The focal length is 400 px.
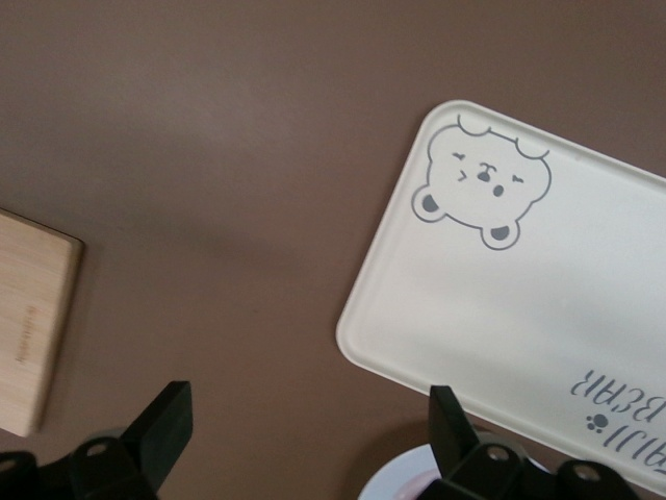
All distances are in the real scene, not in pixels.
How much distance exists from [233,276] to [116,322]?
0.479 ft

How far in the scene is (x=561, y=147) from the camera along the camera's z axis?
1.176 ft

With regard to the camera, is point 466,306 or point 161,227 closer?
point 466,306

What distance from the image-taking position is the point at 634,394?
37.9cm

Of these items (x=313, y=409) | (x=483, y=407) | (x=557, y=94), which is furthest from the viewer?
(x=313, y=409)

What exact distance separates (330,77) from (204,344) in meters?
0.298

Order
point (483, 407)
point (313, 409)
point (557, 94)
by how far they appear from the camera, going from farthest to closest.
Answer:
point (313, 409) > point (483, 407) > point (557, 94)

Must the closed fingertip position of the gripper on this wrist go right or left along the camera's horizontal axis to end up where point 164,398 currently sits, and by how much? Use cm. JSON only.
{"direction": "left", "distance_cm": 4.8}

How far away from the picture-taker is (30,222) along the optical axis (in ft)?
1.396

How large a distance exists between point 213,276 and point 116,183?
0.460 ft

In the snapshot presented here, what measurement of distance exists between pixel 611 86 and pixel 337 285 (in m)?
0.302

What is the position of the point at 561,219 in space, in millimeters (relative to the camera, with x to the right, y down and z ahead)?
(206, -32, 366)

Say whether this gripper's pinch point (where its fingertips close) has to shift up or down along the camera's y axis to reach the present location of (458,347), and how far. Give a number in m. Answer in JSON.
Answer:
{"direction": "down", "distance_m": 0.028}

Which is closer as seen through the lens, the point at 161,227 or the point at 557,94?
the point at 557,94

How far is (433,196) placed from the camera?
1.237 feet

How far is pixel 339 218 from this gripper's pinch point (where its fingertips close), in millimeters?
249

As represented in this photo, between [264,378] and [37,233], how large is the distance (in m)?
0.282

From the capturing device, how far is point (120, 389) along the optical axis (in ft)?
1.467

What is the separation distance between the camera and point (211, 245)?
412mm

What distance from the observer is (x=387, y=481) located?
0.392 metres

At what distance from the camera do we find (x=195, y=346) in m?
0.429

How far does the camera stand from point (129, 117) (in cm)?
40.4

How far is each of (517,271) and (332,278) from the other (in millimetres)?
176

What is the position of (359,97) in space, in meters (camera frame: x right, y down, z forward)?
(0.022, -0.146, 0.375)

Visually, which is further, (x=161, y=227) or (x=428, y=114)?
(x=161, y=227)

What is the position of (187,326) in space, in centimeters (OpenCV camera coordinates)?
(-15.8, 7.7, 42.7)

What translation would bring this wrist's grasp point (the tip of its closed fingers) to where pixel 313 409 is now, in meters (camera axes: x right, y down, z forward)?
(-0.013, 0.101, 0.258)
